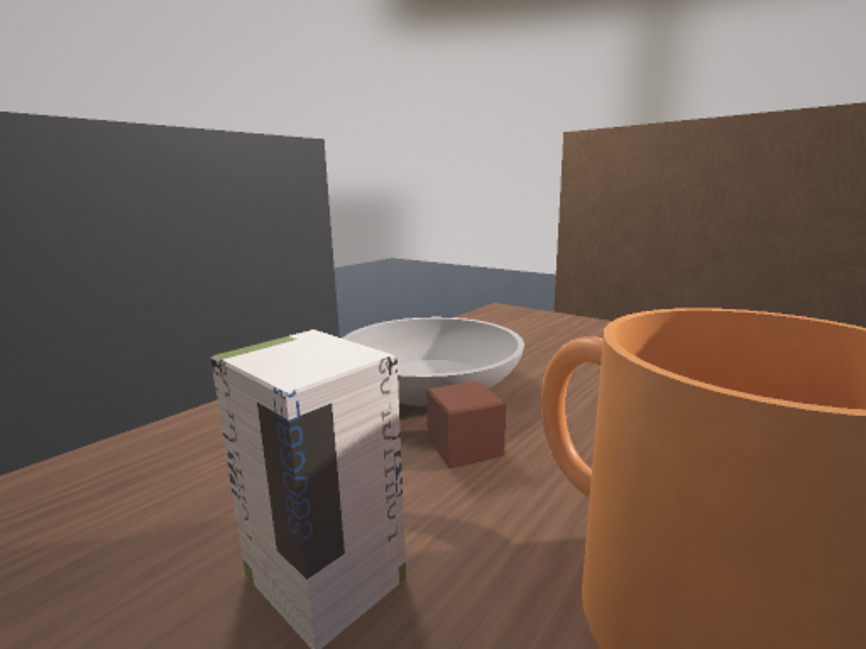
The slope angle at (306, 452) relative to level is 90°.
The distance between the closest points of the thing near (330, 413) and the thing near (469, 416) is 6.4 cm.
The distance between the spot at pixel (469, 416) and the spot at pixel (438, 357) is 15.0 cm.
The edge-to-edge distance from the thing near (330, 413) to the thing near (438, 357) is 8.9 cm.
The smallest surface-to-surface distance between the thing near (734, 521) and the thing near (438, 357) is 7.8 cm.
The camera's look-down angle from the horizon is 16°.
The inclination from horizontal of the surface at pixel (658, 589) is 90°.
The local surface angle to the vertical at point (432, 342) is 43°.
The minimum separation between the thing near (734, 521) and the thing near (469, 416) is 3.9 cm.
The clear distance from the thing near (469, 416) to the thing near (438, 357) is 0.8 cm.
